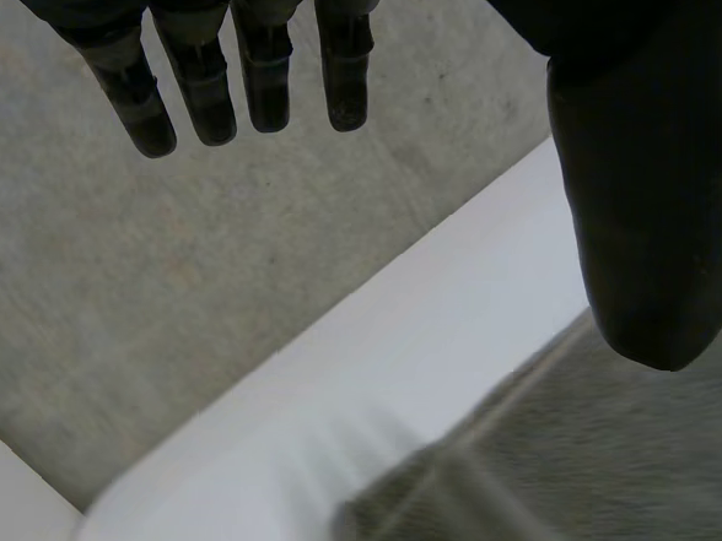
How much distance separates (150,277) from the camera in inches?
22.40

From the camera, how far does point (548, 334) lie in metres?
0.403

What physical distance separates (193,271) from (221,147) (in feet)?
0.507

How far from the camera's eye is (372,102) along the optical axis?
64.7cm

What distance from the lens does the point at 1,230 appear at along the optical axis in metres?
0.511

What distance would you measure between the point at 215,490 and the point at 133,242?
29.5cm

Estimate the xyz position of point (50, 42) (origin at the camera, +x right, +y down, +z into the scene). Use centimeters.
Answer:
(-33.0, -24.4, 51.0)

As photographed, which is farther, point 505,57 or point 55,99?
point 505,57

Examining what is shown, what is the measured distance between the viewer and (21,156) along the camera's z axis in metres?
0.511

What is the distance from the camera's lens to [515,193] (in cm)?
65.0

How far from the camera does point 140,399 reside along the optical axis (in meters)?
0.579

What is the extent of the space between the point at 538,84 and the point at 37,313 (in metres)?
0.746

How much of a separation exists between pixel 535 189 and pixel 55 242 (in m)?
0.582

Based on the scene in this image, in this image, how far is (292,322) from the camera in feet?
2.083

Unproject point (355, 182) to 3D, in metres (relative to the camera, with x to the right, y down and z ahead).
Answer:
(-0.007, -0.118, 0.649)

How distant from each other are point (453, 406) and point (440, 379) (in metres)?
0.038

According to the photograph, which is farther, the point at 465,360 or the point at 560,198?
the point at 560,198

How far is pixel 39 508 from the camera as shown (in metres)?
0.494

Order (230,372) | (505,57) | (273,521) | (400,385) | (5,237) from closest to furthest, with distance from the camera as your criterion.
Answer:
1. (273,521)
2. (400,385)
3. (5,237)
4. (230,372)
5. (505,57)

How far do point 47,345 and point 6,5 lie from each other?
36.1cm

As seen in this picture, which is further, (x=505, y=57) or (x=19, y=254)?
(x=505, y=57)

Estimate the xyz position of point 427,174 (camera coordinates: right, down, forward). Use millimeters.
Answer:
(95, -136, 686)

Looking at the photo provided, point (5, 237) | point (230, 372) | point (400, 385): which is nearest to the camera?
point (400, 385)
